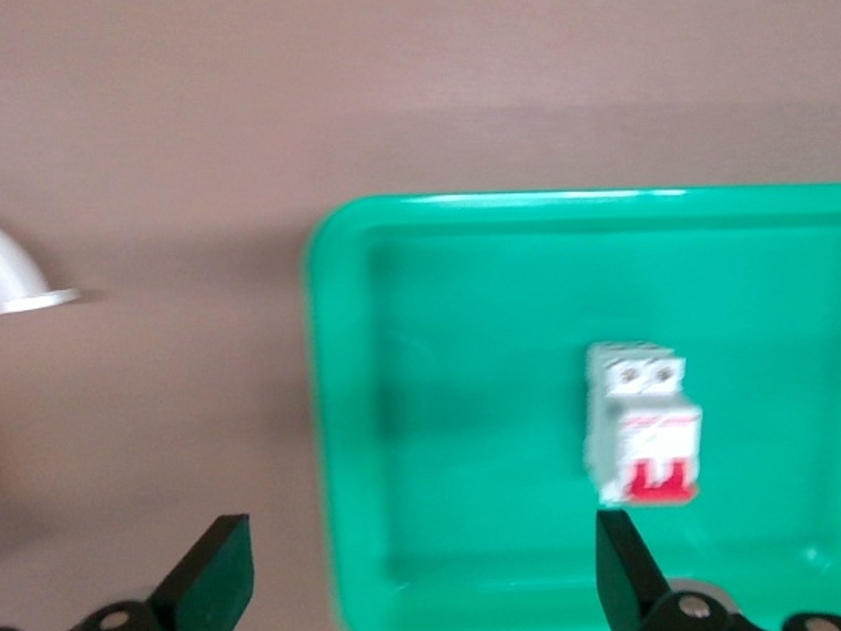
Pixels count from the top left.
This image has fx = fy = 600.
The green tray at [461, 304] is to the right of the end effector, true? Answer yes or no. Yes
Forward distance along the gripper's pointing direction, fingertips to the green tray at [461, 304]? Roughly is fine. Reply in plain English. The along-axis distance from the fingertips to the green tray at [461, 304] works out to 17 cm.
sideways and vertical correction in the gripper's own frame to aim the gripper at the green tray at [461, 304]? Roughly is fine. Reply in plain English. In gripper coordinates, pointing the fingers straight at the green tray at [461, 304] calls for a shift of 1 cm right and 4 cm up.
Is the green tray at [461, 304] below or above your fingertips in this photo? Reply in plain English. In the photo, the green tray at [461, 304] is above the fingertips.
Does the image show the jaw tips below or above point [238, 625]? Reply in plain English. In the image, the jaw tips are above point [238, 625].
